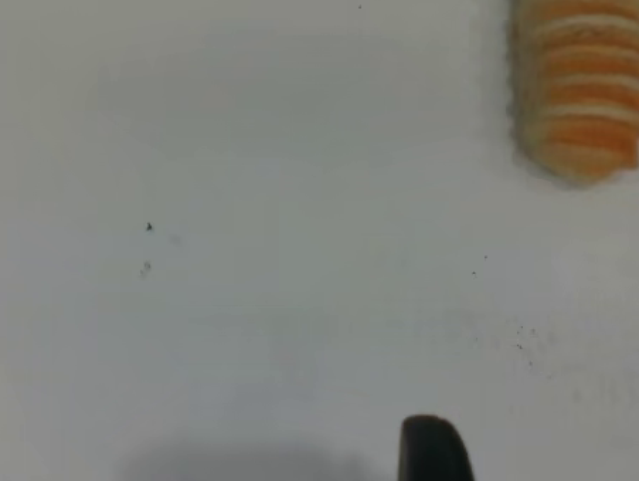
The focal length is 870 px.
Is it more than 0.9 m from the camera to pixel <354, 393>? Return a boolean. false
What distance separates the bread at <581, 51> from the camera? Estimated at 0.429 m.
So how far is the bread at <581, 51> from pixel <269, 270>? That's roughly 0.184 m.
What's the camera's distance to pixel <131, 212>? Depth: 0.442 m.
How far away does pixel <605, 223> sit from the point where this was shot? 0.449 m or so.
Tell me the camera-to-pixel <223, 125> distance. Depth: 0.456 m.
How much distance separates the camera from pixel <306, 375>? I'd estimate 0.423 m.
